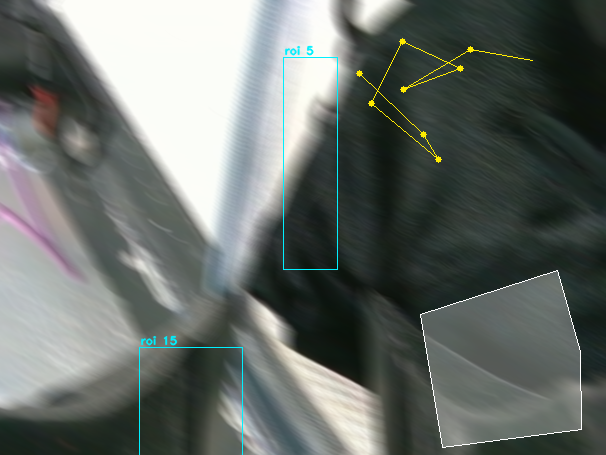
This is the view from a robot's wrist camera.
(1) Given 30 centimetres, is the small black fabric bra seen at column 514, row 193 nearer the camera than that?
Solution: Yes
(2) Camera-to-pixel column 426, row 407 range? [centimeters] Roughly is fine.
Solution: 6 centimetres
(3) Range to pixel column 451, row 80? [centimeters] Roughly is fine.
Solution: 15 centimetres
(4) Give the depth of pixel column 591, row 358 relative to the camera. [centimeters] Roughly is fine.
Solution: 14 centimetres
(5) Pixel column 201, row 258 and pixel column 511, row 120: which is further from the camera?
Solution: Pixel column 201, row 258
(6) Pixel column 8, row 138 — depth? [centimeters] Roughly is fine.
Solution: 46 centimetres
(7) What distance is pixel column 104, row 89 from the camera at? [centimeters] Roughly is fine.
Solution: 36 centimetres
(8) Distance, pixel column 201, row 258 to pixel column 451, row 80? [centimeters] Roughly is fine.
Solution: 22 centimetres
